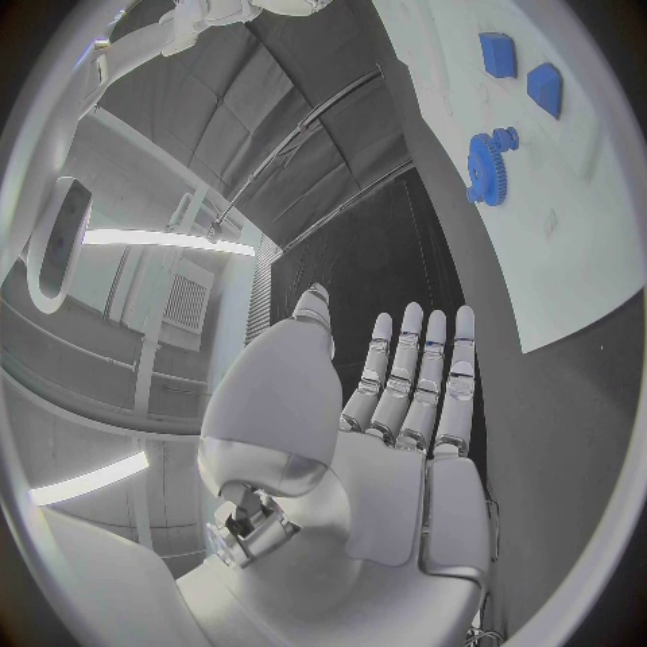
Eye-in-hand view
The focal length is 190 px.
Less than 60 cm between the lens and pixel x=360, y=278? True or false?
false
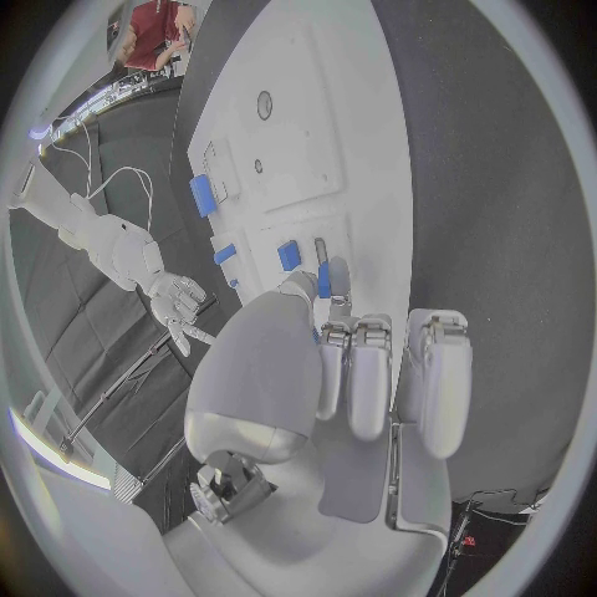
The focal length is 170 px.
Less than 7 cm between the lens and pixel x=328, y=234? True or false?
false
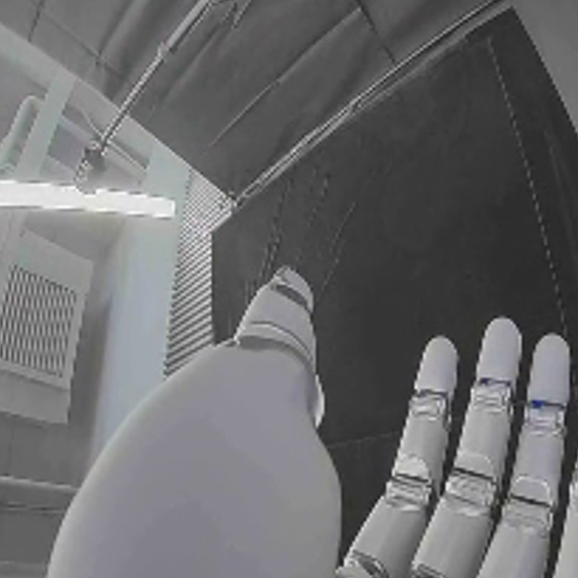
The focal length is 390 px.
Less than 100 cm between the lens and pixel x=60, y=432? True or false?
false
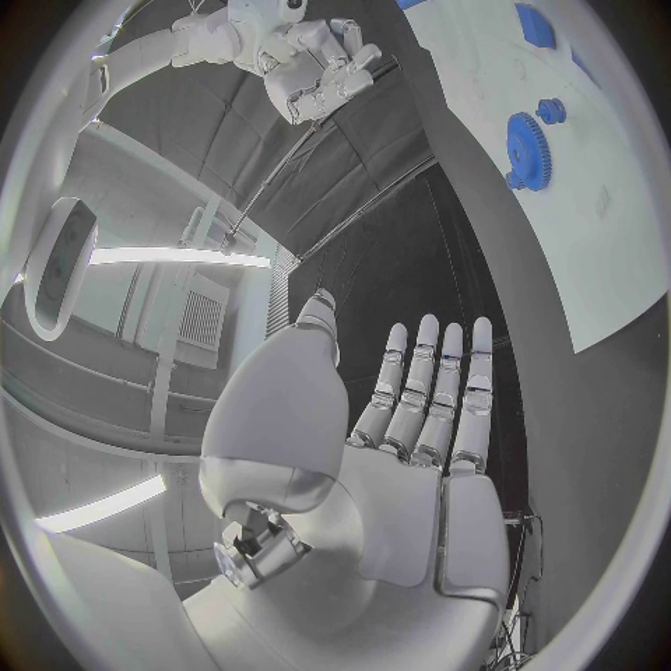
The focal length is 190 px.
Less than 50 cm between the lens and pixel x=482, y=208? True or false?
true
